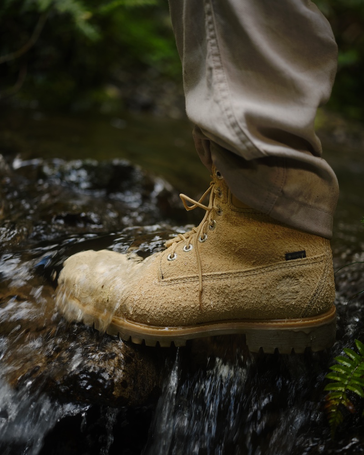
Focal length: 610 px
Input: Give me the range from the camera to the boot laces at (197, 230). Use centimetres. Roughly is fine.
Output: 69 cm, roughly.
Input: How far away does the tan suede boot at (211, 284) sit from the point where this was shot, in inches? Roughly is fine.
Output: Its depth is about 26 in.
